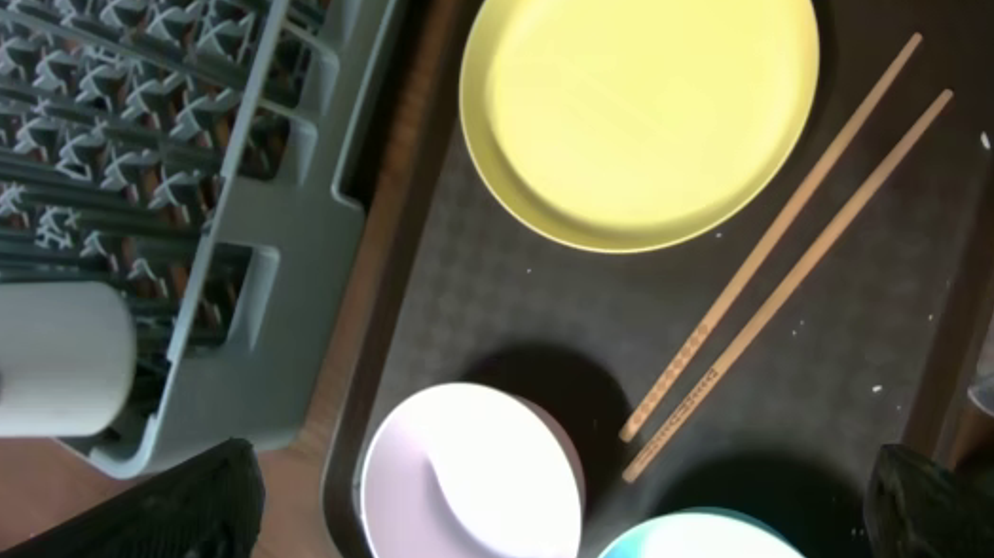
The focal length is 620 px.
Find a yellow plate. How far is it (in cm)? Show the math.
Location: (640, 73)
Edges: (461, 93), (812, 93)
Apparent span = 812 - 461 = 351 px
True span: about 18.4 cm
Depth = focal length * true span / apparent span = 620 * 18.4 / 351 = 32.5 cm
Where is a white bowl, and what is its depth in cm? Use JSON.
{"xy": [471, 477], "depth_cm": 34.6}
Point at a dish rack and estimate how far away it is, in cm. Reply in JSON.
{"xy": [171, 55], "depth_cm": 42.3}
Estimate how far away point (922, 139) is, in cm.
28.2
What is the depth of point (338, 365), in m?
0.386
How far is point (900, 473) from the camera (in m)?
0.088
